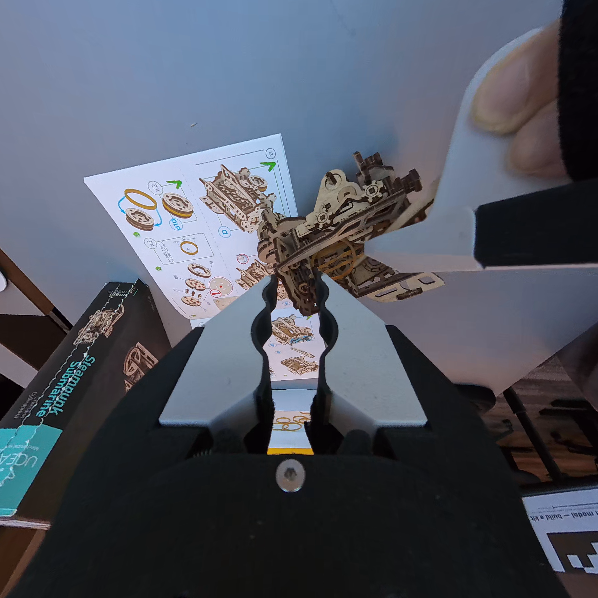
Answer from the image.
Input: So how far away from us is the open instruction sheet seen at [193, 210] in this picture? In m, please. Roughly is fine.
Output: 0.19 m.
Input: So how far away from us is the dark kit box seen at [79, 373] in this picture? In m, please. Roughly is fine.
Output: 0.17 m.
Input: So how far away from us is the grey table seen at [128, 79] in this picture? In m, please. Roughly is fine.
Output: 0.14 m.
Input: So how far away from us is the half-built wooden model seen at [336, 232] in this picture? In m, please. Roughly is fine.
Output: 0.13 m.
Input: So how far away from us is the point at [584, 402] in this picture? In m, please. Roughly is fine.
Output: 1.83 m.
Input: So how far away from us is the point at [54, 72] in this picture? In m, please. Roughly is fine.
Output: 0.14 m.
